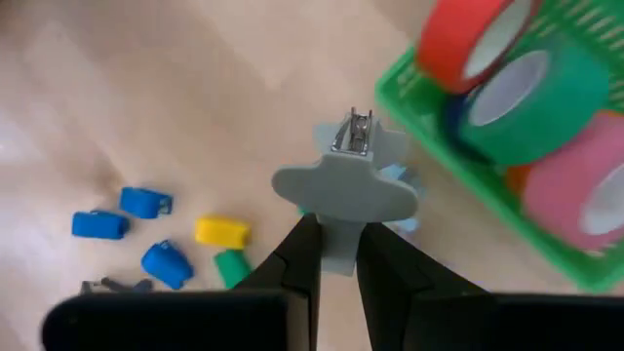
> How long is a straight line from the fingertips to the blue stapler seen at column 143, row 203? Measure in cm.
18.7
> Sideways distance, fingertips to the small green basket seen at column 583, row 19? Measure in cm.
right: 13.5
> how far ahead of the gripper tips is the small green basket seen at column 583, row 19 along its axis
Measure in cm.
9.1
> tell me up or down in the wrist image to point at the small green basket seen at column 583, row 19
up
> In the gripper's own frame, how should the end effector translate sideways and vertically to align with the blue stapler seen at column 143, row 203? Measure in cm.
left: 13.7, then down: 4.7
